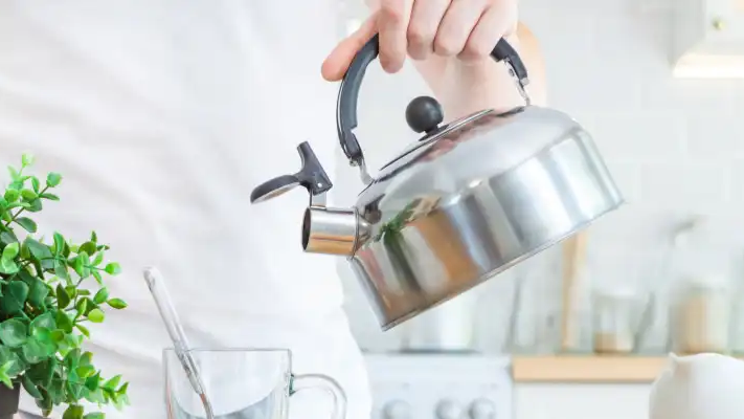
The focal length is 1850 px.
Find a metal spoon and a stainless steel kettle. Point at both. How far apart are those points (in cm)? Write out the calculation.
Metal spoon: pixel (195, 374), depth ≈ 124.8 cm
Stainless steel kettle: pixel (451, 196), depth ≈ 119.1 cm
Gap across the image ≈ 20.8 cm
Depth gap = 124.8 - 119.1 = 5.7 cm
Distance = √(gap across the image² + depth gap²) = √(20.8² + 5.7²) = 21.6 cm
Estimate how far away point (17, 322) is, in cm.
114.8
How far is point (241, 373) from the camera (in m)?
1.25
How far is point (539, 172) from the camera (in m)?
1.21
